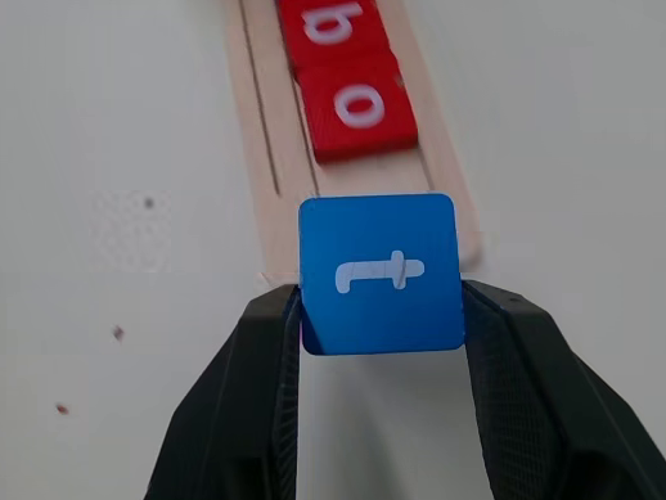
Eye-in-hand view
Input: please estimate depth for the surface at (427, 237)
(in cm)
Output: Roughly 10.0 cm.
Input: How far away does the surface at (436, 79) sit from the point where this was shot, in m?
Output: Looks like 0.167 m.
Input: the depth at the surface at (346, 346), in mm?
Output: That's 96 mm.
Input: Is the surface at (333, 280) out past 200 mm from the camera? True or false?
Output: False
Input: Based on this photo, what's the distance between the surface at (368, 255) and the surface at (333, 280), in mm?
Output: About 8 mm apart.
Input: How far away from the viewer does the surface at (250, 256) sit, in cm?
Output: Its depth is about 15.4 cm.
